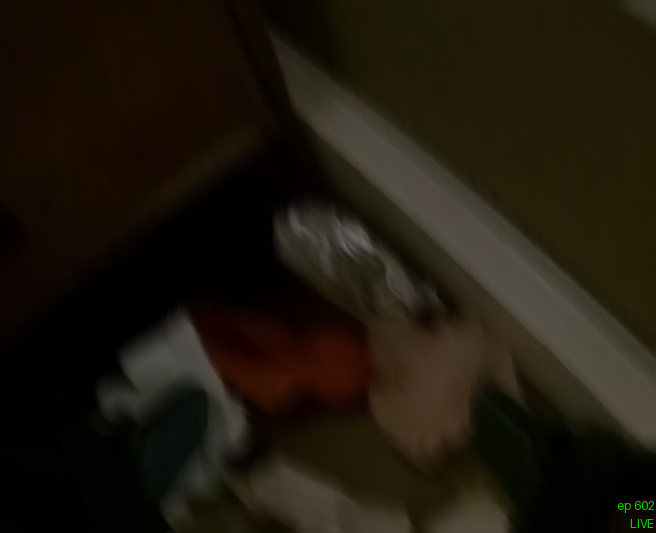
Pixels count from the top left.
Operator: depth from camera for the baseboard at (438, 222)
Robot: 485 mm.
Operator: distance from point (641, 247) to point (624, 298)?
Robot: That's roughly 65 mm.
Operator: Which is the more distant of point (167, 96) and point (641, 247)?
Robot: Point (167, 96).
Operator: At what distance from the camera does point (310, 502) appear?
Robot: That's 483 mm.
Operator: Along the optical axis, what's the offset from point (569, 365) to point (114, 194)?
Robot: Something like 90 mm.
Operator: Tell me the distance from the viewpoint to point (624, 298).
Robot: The camera is 381 mm from point (624, 298).
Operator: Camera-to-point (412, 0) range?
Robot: The camera is 369 mm from point (412, 0).
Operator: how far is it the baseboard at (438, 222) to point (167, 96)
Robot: About 239 mm, straight-line.
